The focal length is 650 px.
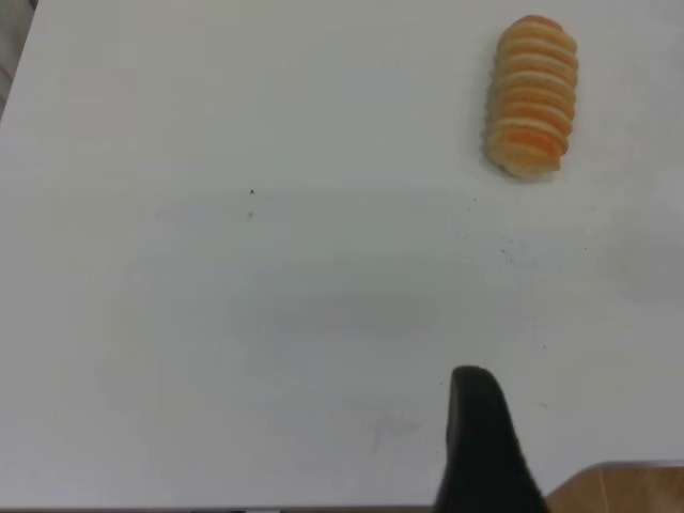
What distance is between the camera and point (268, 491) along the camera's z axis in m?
0.41

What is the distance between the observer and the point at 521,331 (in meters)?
0.46

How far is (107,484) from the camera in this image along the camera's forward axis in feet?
1.36

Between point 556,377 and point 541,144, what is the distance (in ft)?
0.56

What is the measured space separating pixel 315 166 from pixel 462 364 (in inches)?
7.67

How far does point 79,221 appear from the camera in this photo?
501mm

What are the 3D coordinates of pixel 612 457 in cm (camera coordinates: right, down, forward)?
(16.7, 12.3, 41.8)

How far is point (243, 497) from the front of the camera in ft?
1.34

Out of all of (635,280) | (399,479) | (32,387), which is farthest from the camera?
(635,280)

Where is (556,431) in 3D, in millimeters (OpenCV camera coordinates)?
(133, 108, 426)

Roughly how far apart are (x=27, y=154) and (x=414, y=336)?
0.34m

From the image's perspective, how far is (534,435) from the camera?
16.70 inches

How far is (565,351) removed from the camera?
17.70 inches

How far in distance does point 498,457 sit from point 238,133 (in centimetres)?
47.6

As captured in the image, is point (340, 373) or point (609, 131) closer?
point (340, 373)

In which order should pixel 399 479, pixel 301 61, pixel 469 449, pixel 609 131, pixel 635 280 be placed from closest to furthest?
pixel 469 449 < pixel 399 479 < pixel 635 280 < pixel 609 131 < pixel 301 61

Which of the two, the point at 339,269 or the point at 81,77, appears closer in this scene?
the point at 339,269

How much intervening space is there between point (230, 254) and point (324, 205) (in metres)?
0.08

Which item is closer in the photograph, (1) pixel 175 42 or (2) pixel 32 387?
(2) pixel 32 387

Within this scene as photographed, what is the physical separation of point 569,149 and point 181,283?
1.048 feet

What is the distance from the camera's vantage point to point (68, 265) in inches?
19.05

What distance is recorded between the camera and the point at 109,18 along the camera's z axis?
1.950 ft

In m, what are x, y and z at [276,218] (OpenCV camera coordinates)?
(-0.056, -0.035, 0.500)
